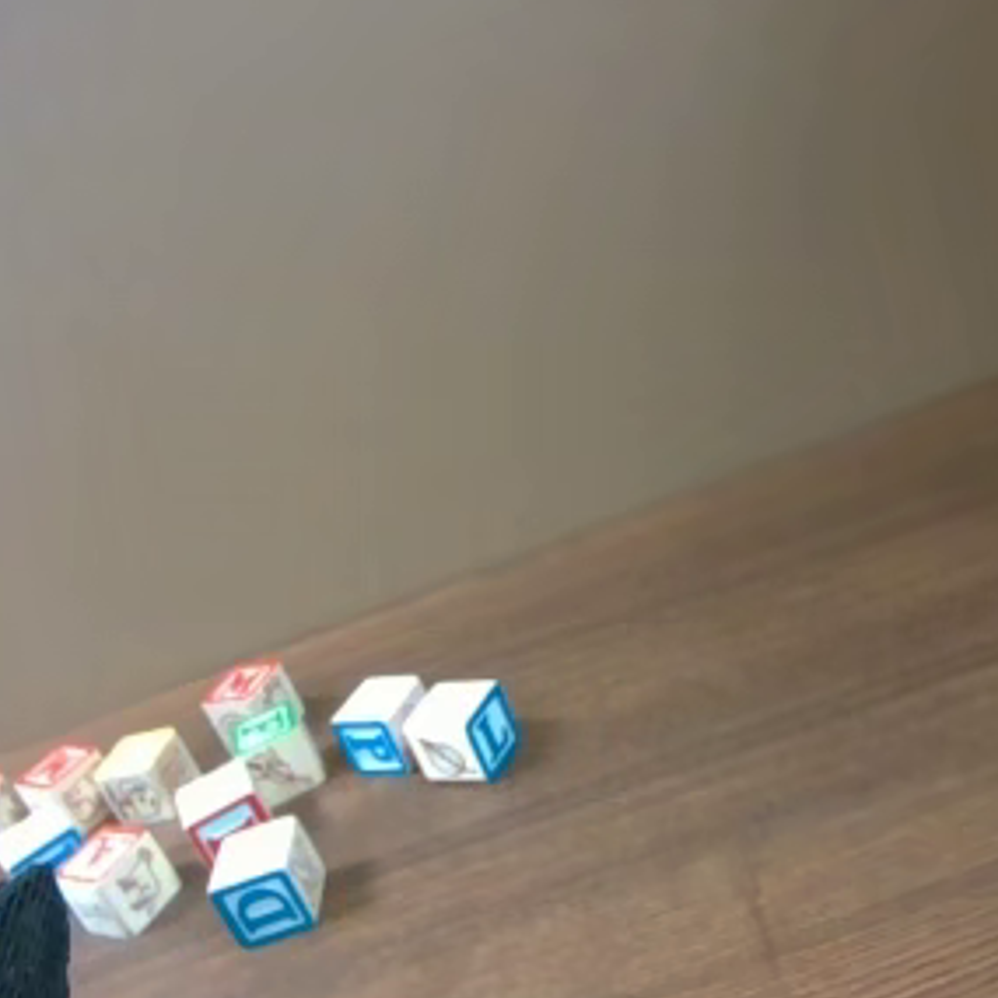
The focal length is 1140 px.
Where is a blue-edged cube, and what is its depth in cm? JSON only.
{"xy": [264, 887], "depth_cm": 40.1}
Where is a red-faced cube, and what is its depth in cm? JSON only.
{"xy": [218, 803], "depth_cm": 45.0}
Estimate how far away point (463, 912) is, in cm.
39.1
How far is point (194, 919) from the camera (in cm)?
43.6
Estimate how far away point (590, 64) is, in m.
0.560
